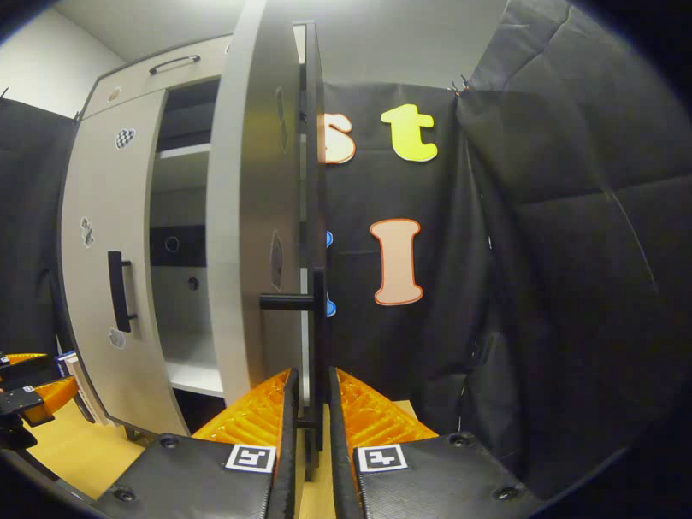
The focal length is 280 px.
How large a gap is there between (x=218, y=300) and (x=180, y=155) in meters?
0.338

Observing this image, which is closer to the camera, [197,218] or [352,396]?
[352,396]

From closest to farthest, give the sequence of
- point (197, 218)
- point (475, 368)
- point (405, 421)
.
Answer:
1. point (405, 421)
2. point (197, 218)
3. point (475, 368)

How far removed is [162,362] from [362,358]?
697 millimetres

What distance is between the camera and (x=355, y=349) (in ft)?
2.977

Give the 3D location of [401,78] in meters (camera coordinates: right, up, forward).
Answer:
(0.256, 0.832, 0.888)

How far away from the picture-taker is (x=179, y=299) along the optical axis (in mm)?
636

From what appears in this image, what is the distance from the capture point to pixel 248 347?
107 mm

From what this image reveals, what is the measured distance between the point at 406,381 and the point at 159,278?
0.917 meters

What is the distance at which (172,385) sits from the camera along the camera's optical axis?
1.186 feet

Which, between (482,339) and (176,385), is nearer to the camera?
(176,385)

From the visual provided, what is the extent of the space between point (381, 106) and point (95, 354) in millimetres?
1185

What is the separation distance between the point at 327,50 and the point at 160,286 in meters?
1.241

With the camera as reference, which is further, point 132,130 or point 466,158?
point 466,158

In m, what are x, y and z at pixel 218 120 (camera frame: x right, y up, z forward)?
(-0.051, 0.066, 0.092)

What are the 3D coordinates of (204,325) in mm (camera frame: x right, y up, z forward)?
(-370, -201, 642)

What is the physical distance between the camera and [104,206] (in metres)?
0.310

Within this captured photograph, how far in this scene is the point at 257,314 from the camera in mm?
126

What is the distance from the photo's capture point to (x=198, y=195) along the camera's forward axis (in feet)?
2.023

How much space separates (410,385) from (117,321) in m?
0.958

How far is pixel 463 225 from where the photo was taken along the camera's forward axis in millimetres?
874

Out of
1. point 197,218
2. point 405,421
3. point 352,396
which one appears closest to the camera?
point 405,421

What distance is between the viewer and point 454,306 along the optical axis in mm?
878
